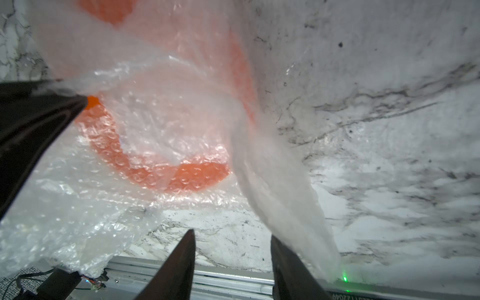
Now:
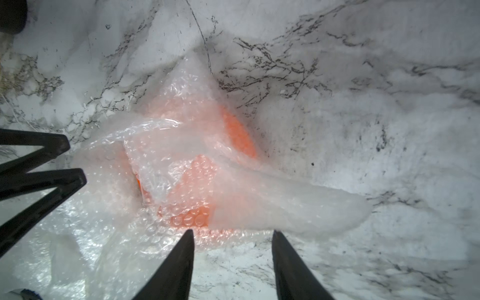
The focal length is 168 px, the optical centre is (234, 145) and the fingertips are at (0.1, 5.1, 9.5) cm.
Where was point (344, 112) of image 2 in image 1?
out of view
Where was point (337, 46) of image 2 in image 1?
out of view
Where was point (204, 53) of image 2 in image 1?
out of view
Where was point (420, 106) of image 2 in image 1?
out of view
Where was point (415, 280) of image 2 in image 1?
[474, 187]
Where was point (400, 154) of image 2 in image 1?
out of view
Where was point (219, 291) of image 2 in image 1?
[228, 232]
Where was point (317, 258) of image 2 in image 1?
[340, 181]
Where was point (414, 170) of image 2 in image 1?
out of view
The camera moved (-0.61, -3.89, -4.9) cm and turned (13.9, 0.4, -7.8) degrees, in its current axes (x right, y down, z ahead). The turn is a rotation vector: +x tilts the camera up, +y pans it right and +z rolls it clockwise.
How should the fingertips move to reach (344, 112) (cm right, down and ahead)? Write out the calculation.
Match in image 1: out of view, so can't triangulate
Depth ≈ 14.8 cm
Right of the camera ≈ 9.7 cm
Down from the camera ≈ -2.7 cm
Offset = (right, down, depth) - fingertips = (9.7, -2.7, 14.8) - (0.1, 5.1, 9.5) = (9.6, -7.8, 5.3) cm
Between the fingers? no
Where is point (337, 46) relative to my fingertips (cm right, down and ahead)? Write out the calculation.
Match in image 1: out of view, so can't triangulate
Depth ≈ 14.1 cm
Right of the camera ≈ 8.7 cm
Down from the camera ≈ -7.8 cm
Offset = (right, down, depth) - fingertips = (8.7, -7.8, 14.1) - (0.1, 5.1, 9.5) = (8.6, -12.9, 4.6) cm
Between the fingers? no
